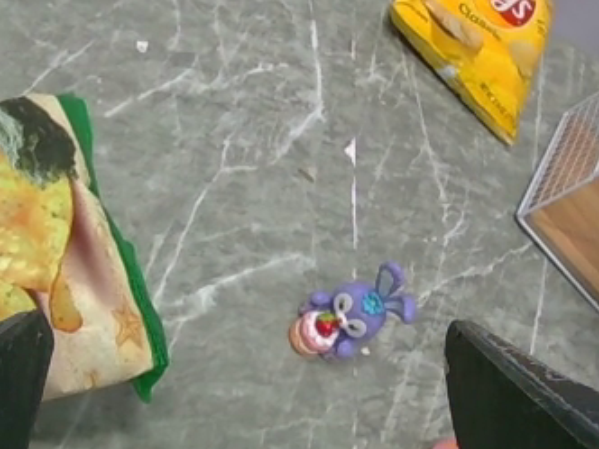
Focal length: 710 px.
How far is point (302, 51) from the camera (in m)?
0.569
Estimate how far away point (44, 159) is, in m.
0.323
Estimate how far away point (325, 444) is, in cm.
43.4
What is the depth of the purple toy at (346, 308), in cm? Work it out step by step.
Actual span: about 3.9 cm
Endpoints: (338, 288), (362, 344)
Span in the image = sqrt((362 - 338)^2 + (344 - 288)^2) = 61 px
Distance = focal length * actual span / span in the image = 710 * 3.9 / 61 = 45.4 cm
